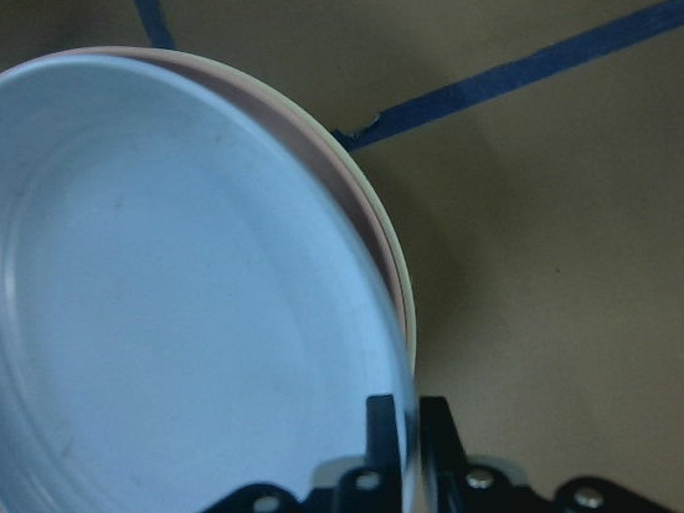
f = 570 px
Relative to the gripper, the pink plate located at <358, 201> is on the left.
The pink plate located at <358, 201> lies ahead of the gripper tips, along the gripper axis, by 2.8 cm.
